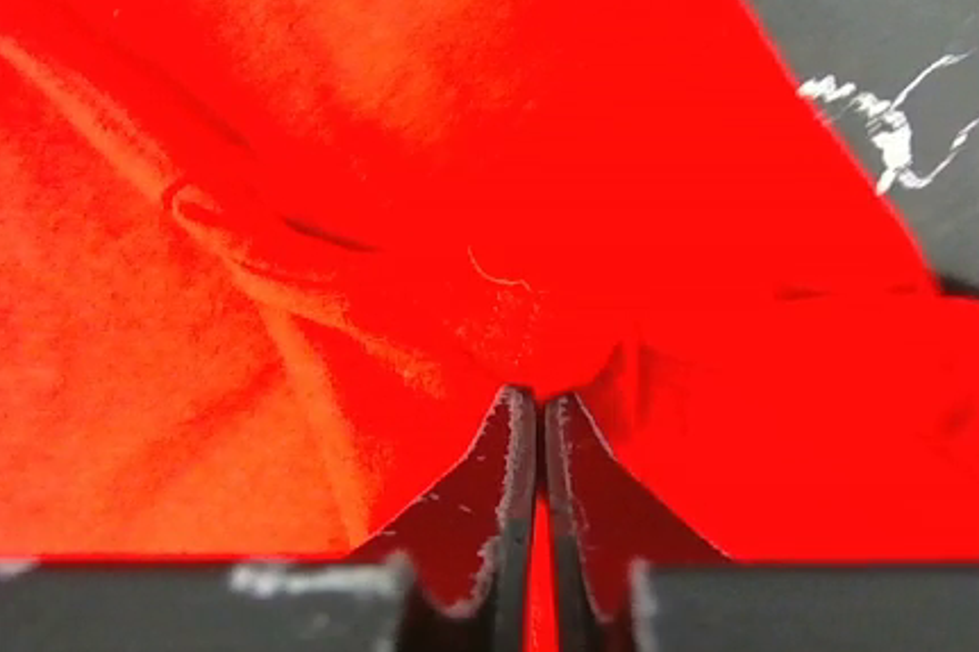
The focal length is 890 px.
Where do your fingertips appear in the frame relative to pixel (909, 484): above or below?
In the frame, the fingertips are above pixel (909, 484).

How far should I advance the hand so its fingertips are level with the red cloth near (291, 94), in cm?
3.8 cm.

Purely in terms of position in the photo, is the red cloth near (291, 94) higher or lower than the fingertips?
The red cloth near (291, 94) is higher in the photo.

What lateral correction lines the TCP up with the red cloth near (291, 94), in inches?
About 1.6 in to the left, I think.

